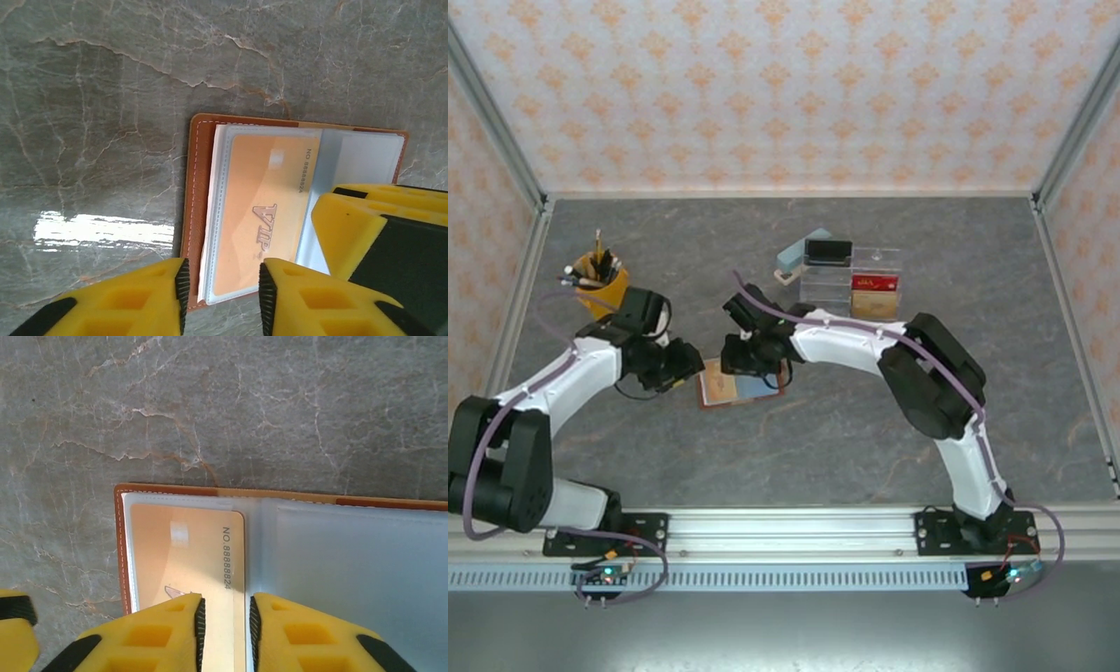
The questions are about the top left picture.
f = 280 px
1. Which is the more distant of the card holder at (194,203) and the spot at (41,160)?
the card holder at (194,203)
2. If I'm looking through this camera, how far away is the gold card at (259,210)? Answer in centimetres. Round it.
14 cm
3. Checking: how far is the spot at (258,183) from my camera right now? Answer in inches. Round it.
5 in
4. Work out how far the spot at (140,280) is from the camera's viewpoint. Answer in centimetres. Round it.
7 cm
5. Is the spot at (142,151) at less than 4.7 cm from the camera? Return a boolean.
false
